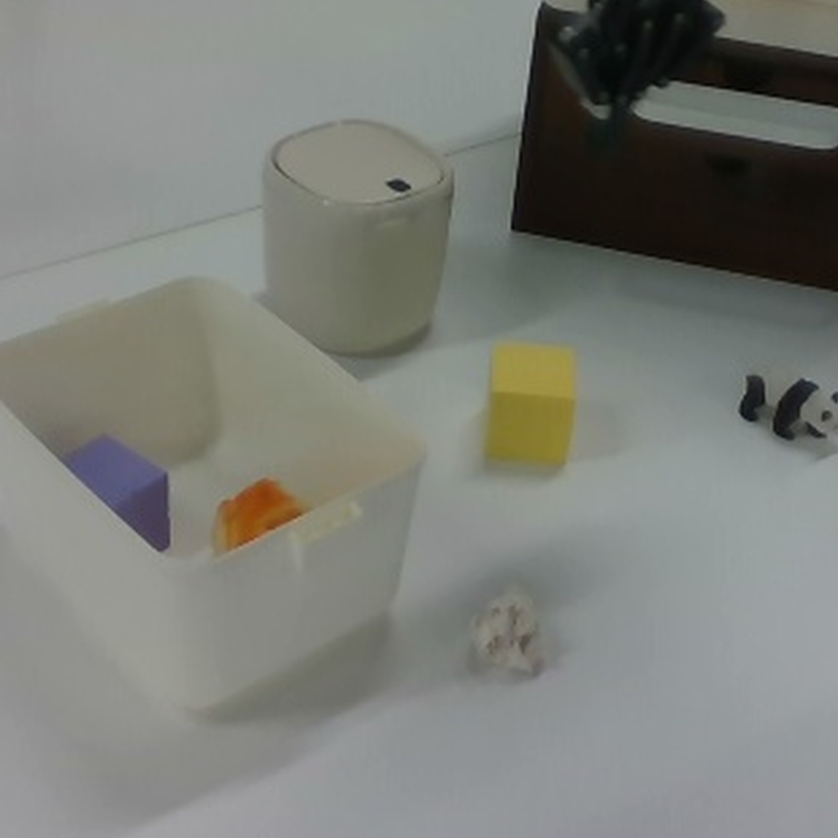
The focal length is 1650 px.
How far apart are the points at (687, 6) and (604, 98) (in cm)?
7.3
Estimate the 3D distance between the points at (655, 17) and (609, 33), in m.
0.028
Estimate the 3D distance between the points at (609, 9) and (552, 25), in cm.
3.4
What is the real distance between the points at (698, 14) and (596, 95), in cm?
8.7
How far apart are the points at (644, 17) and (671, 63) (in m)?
0.064
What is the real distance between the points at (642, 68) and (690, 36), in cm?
3.9
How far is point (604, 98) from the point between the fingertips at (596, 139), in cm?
4.4
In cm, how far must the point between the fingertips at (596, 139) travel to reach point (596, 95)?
6.0
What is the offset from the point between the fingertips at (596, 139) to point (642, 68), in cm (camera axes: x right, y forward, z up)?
2.4, -4.1, 3.8
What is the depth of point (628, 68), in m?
0.971
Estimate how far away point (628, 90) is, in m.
1.003
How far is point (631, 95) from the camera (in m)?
1.004
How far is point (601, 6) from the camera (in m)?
0.941
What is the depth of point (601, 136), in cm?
101.3
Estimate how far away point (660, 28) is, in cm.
97.2
